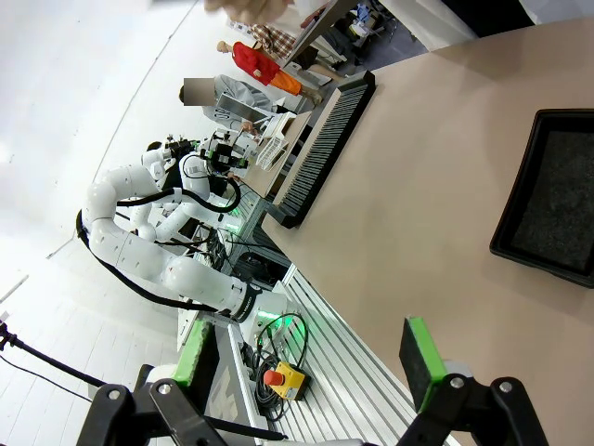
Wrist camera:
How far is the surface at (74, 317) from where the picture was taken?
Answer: 3.20 m
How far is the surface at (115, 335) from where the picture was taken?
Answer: 3.43 m
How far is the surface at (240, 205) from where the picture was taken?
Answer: 2.36 m
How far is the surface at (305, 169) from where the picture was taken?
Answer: 0.97 m
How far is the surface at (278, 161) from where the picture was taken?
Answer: 2.05 m
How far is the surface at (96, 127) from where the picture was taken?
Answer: 4.57 m
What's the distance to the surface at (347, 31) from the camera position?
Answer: 3.56 m
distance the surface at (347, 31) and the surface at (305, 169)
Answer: 3.49 m
